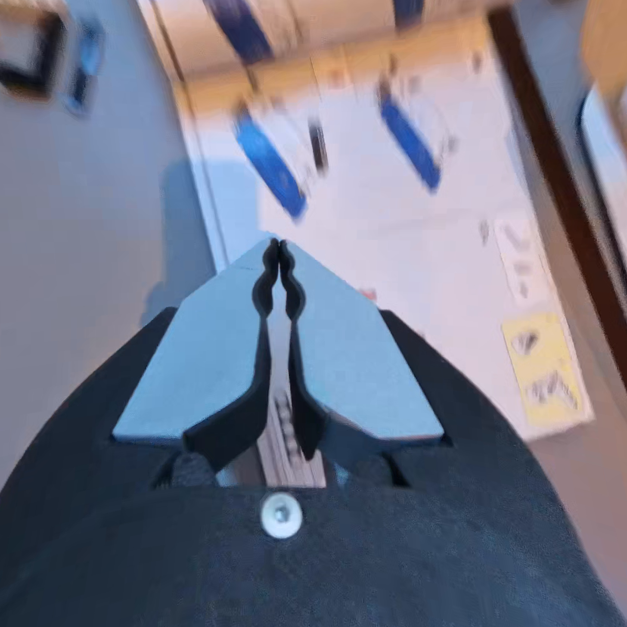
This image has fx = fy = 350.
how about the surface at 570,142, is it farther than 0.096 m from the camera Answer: yes
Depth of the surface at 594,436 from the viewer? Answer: That's 24.3 cm.
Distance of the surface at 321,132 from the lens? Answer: Around 18.2 cm.
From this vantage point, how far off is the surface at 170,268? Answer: Roughly 16.9 cm from the viewpoint.
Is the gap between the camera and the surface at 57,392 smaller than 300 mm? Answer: yes
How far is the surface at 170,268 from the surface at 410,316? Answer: About 13.4 cm apart.
